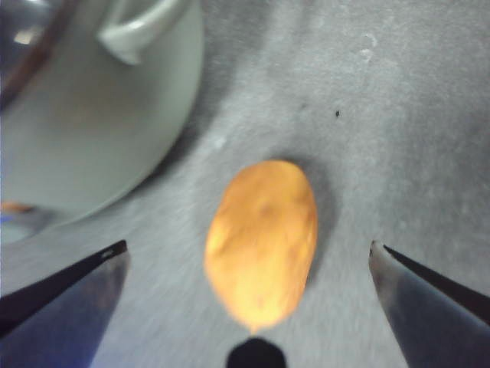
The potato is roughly 5.9 centimeters across.
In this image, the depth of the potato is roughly 17.8 centimeters.
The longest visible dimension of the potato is 9.1 centimeters.
